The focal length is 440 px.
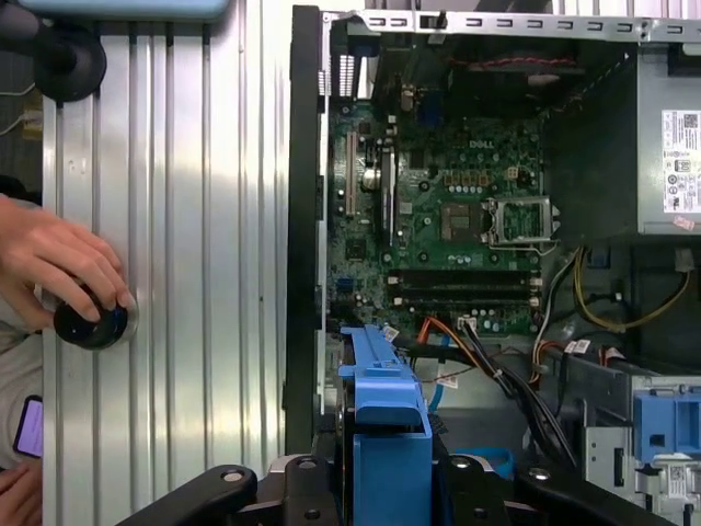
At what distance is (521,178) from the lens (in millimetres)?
456

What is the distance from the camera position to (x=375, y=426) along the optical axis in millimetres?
120

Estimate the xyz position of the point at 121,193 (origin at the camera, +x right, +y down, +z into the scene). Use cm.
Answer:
(-24.7, -8.1, 47.0)

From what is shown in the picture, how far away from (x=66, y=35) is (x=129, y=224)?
0.21m

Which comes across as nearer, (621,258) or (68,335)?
(68,335)

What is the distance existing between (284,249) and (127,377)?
0.22 meters

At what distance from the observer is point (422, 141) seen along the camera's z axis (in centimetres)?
45.9

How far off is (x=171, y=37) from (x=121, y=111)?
3.89 inches

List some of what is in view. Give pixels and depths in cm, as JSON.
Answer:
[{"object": "ribbed metal table", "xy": [176, 219], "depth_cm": 47.1}]

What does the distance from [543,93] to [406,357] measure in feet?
0.85

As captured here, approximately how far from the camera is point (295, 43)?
30.0 centimetres

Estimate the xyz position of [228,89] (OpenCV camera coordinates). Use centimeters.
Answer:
(-13.1, -19.7, 47.6)

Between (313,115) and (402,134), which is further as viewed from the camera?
(402,134)

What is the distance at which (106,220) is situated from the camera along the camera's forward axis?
18.46 inches

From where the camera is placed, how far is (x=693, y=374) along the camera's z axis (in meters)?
0.32

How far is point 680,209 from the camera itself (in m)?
0.32

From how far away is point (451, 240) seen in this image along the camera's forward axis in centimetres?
45.5

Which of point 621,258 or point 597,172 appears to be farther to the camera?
point 621,258
